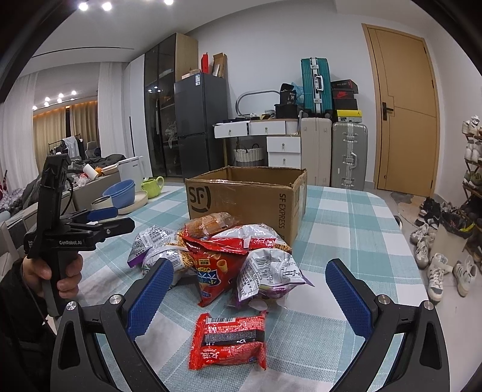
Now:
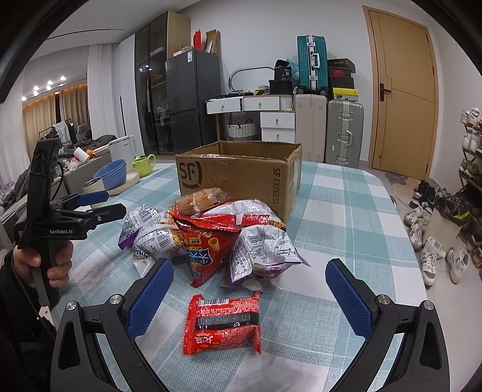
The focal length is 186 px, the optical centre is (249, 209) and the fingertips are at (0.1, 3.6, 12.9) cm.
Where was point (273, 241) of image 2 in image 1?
[279, 263]
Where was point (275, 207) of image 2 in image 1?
[281, 231]
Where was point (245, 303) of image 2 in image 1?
[251, 322]
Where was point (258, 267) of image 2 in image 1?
[264, 288]
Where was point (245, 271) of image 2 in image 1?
[252, 291]
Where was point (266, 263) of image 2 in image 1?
[272, 284]
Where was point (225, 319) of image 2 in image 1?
[231, 336]
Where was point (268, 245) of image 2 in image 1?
[274, 267]
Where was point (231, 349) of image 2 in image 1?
[236, 366]
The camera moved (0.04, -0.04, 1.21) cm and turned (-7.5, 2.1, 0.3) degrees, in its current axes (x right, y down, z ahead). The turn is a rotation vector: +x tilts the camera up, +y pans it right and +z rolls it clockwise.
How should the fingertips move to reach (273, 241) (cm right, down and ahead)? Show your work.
Match in image 1: (279, 263)
Lens distortion: small
Corrected for the turn = (279, 263) rotated by (7.5, -2.1, -0.3) degrees = (271, 237)
Parallax in y = 237 - 241 = -4 px, too small to triangulate
Estimated depth ≈ 21.0 cm
Right of the camera = (x - centre x) * depth / focal length = (273 - 249) * 21.0 / 186 = 2.7 cm
Down from the camera = (y - centre y) * depth / focal length = (241 - 209) * 21.0 / 186 = 3.6 cm
Offset = (right, down, depth) - fingertips = (2.7, 3.6, 21.0) - (0.1, 3.6, 12.9) = (2.6, 0.0, 8.1) cm
Would the fingertips close on that exact spot? no
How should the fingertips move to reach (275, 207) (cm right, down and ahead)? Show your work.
Match in image 1: (281, 231)
Lens distortion: small
Corrected for the turn = (281, 231) rotated by (7.5, -2.1, -0.3) degrees = (274, 206)
Parallax in x = 274 - 275 = -1 px, too small to triangulate
Estimated depth ≈ 31.7 cm
Right of the camera = (x - centre x) * depth / focal length = (275 - 249) * 31.7 / 186 = 4.4 cm
Down from the camera = (y - centre y) * depth / focal length = (207 - 209) * 31.7 / 186 = -0.3 cm
Offset = (right, down, depth) - fingertips = (4.4, -0.3, 31.7) - (0.1, 3.6, 12.9) = (4.3, -3.9, 18.8) cm
Would the fingertips close on that exact spot? no
